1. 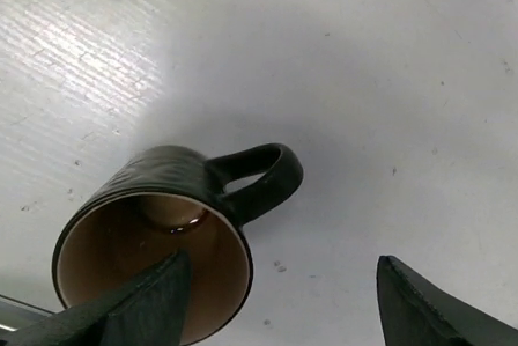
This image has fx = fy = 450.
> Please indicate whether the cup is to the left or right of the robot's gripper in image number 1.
Left
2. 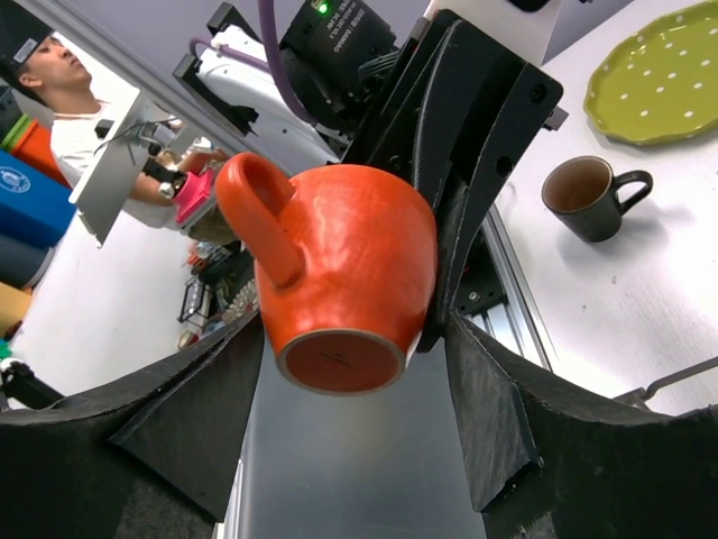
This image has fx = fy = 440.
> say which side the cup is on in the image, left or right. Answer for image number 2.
Right
